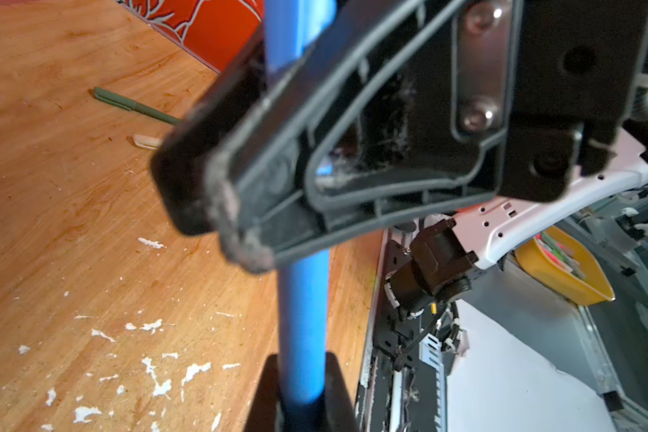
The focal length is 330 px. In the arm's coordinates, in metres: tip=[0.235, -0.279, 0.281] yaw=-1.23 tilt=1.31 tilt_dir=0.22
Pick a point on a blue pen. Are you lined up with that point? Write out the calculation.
Blue pen: pixel (302, 318)
Spot straight below the gripper: below the image
Offset right in the image: about -0.015 m
Offset up in the image: about -0.002 m
Image right, in the arm's axes = (cos(yaw), sin(yaw)) = (cos(-1.23), sin(-1.23)) = (0.334, -0.942)
Image up, in the arm's axes = (-sin(yaw), cos(yaw)) = (0.942, 0.334)
Move = offset right * image right + offset up * image up = -0.015 * (0.334, -0.942) + (-0.002) * (0.942, 0.334) = (-0.007, 0.013) m
Goal = tip + move = (0.235, -0.279) + (-0.007, 0.013) = (0.228, -0.266) m
Length of the move = sqrt((-0.007)^2 + 0.013^2) = 0.015 m
Lined up (within 0.02 m)? 0.015 < 0.02, so yes
